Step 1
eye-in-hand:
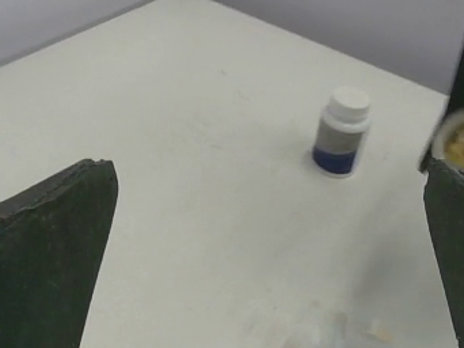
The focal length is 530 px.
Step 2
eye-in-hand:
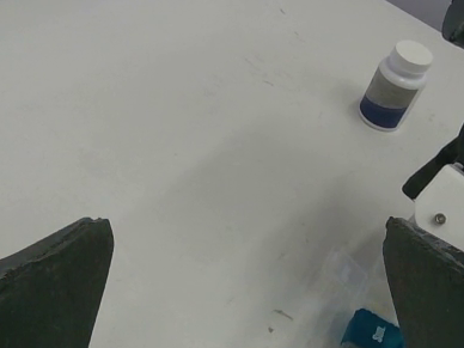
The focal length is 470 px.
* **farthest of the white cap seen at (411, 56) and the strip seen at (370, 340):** the white cap
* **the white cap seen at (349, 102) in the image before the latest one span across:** 3.8 cm
